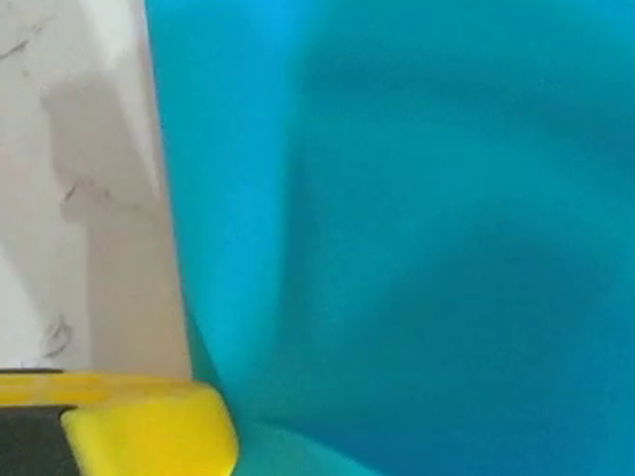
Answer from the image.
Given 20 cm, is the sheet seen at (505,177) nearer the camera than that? Yes
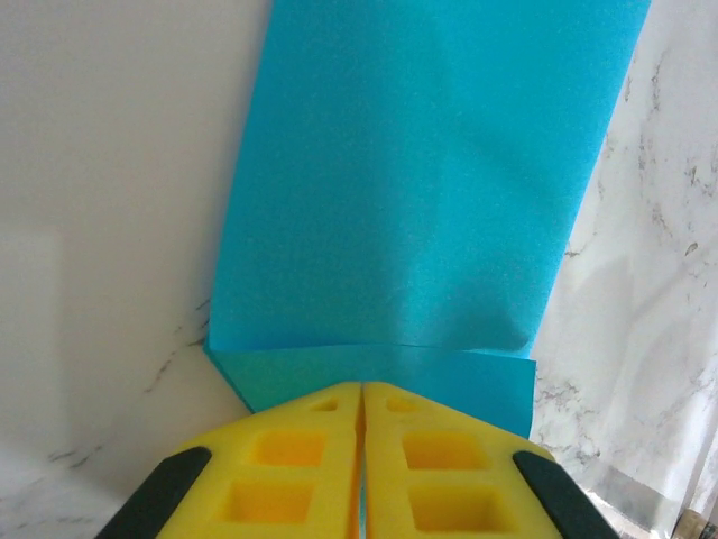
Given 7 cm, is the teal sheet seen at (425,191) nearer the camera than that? No
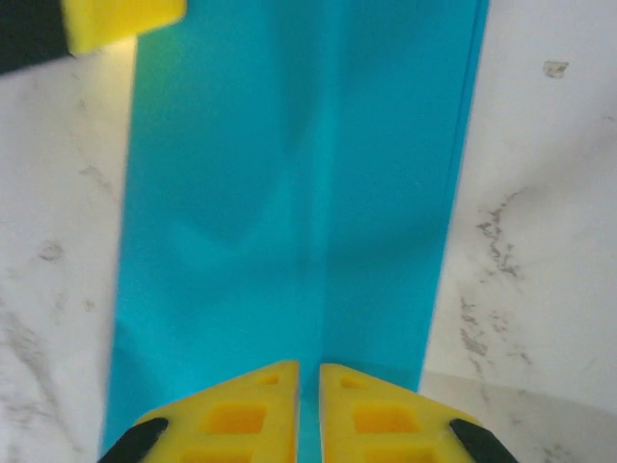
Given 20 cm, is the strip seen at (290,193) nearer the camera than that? Yes
